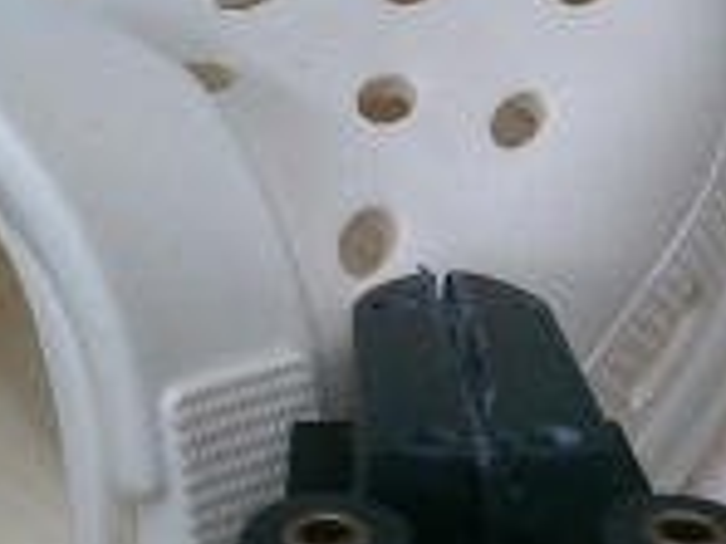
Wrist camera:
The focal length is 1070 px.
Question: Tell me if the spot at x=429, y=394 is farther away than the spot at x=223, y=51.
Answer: Nope

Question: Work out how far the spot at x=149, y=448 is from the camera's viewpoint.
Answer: 84 mm

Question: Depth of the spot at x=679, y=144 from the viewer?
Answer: 128 mm

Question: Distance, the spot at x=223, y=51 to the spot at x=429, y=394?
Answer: 72 mm

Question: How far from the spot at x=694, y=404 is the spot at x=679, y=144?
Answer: 42 mm

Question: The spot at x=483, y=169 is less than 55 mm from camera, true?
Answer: Nope

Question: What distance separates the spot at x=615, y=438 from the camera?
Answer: 83 mm

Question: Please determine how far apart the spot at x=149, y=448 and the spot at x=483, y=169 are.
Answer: 58 mm

